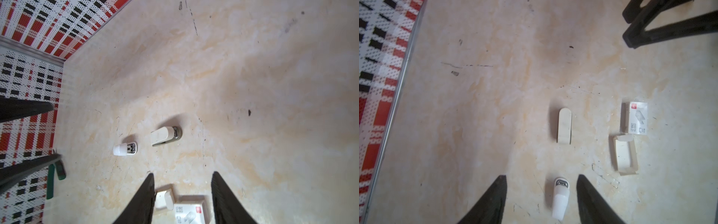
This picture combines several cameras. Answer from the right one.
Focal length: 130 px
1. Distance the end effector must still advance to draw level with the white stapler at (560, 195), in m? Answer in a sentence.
Ignoring sideways offset, the white stapler at (560, 195) is ahead of the fingertips along the tool axis by 0.069 meters.
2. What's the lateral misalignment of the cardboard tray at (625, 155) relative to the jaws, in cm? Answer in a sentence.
To line the gripper up with the cardboard tray at (625, 155), it needs to move 16.0 centimeters right.
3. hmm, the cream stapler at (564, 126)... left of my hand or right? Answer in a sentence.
Measured against the claw, the cream stapler at (564, 126) lies right.
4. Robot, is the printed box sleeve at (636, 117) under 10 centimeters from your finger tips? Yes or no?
no
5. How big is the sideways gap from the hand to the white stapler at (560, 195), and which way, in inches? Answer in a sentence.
The lateral shift required before the jaws line up with the white stapler at (560, 195) is 1.3 inches right.
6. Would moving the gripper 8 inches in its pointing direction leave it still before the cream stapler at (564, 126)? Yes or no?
no
